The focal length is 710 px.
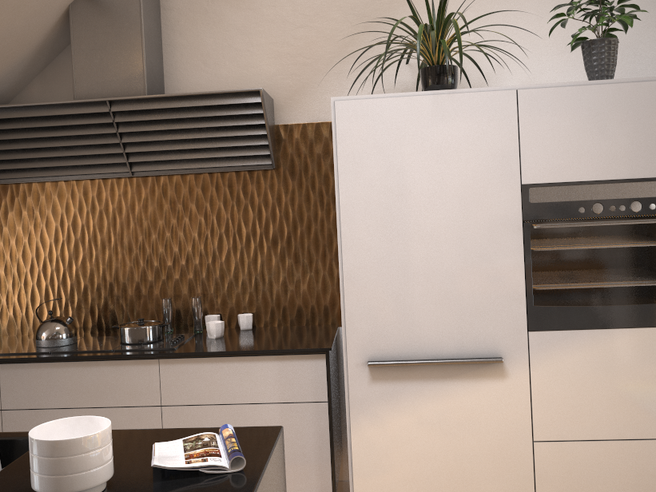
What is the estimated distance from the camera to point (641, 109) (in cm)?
283

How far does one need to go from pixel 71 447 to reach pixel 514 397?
1.91m

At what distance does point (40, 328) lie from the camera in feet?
11.3

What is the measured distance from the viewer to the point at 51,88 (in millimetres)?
3784

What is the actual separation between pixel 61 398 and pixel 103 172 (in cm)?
118

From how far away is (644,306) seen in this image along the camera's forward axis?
2869mm

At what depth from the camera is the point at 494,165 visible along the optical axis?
288 centimetres

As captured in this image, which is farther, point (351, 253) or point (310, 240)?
point (310, 240)

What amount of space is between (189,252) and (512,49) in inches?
78.4

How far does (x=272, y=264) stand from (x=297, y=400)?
0.84m

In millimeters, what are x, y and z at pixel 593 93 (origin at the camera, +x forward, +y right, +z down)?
(2838, 1063, -614)

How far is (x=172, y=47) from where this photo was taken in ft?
12.2

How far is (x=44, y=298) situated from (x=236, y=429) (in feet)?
7.27

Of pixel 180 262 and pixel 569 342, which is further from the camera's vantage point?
pixel 180 262

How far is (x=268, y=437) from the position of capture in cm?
197

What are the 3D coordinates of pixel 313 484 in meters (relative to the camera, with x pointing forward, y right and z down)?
(3.19, -0.06, 1.06)

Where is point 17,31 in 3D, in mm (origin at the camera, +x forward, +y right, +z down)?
(3308, -1477, -1022)

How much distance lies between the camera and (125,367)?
3.22m

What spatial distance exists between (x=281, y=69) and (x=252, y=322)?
1335mm

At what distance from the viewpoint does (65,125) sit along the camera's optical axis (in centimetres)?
378
